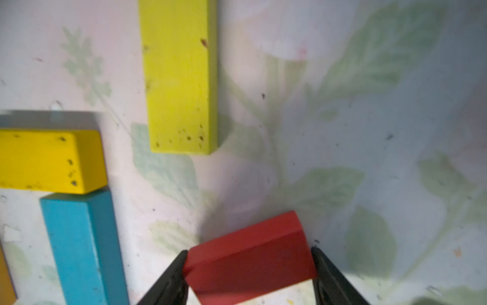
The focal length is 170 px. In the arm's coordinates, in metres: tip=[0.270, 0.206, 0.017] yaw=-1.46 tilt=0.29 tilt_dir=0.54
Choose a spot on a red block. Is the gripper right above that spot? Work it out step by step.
Red block: pixel (250, 263)
Spot straight below the gripper: (245, 253)
Offset right in the picture ≈ 0.005 m
Offset up in the picture ≈ 0.006 m, after correcting for the viewing angle (in raw pixels, the point is below the landing spot)
Picture right, in the arm's axes = (cos(yaw), sin(yaw)) = (cos(-1.46), sin(-1.46)) = (0.111, -0.994)
Picture up, in the arm's axes = (-sin(yaw), cos(yaw)) = (0.994, 0.111)
Move = offset right × picture right + offset up × picture up = 0.005 × (0.111, -0.994) + 0.006 × (0.994, 0.111) = (0.007, -0.004) m
New position = tip + move = (0.270, 0.206) + (0.007, -0.004) = (0.277, 0.202) m
Distance to move = √(0.007² + (-0.004)²) = 0.008 m
Lined up (within 0.02 m)? 0.008 < 0.02, so yes
